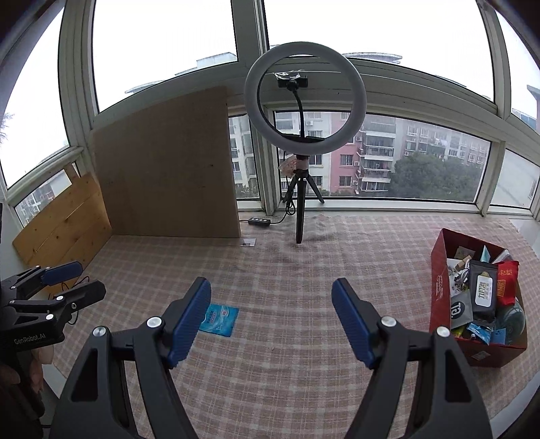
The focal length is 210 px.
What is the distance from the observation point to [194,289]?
101mm

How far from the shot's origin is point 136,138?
1.605ft

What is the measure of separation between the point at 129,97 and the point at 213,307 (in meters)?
0.666

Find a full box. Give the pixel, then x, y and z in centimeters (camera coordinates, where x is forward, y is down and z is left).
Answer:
(440, 281), at (30.9, 11.6, -34.9)

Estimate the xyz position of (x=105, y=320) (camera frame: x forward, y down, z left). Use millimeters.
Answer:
(354, 238, 412)

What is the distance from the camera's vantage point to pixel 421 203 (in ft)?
1.962

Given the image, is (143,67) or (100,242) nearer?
(143,67)

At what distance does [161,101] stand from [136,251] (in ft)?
1.526

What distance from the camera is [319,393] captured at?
240 mm

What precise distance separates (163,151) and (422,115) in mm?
738

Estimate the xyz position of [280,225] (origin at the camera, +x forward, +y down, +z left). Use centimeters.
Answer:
(60.4, 0.1, -2.8)

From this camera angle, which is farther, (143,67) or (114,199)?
(114,199)

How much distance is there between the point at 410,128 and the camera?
479 mm

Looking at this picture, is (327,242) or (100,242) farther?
(100,242)

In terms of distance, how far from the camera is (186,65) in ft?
1.419

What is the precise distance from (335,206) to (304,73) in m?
0.402

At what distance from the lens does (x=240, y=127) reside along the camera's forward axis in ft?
1.839

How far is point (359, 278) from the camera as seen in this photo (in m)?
0.419
